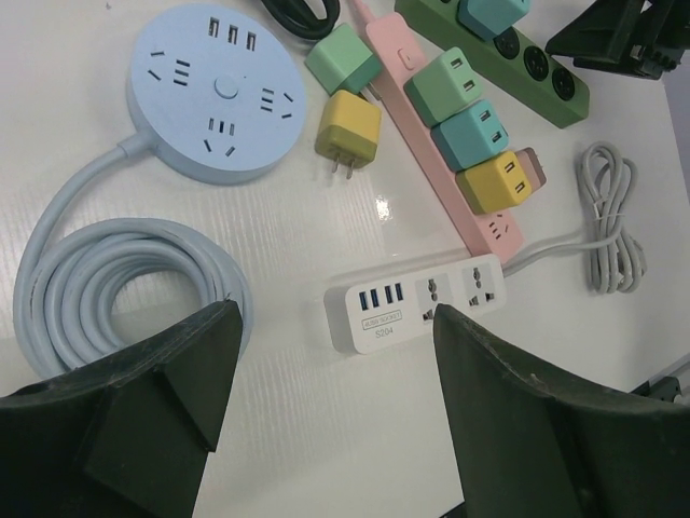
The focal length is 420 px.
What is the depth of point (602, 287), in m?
0.458
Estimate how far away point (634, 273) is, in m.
0.447
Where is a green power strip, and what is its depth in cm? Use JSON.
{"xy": [511, 62], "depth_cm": 40.3}
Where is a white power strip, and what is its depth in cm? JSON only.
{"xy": [384, 312], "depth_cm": 29.9}
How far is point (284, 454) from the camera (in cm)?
28.4
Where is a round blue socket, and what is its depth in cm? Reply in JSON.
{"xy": [217, 86], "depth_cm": 25.6}
